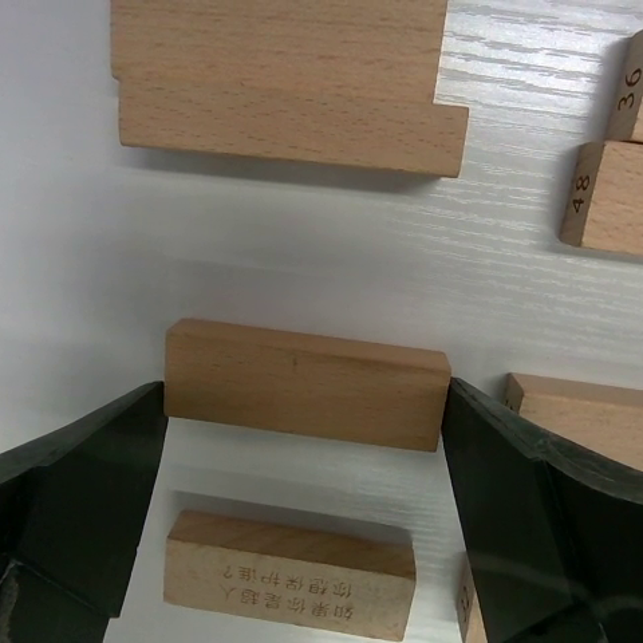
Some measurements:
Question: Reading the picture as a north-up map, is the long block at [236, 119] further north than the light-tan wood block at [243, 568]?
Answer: yes

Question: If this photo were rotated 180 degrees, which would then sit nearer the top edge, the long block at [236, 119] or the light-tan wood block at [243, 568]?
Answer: the light-tan wood block

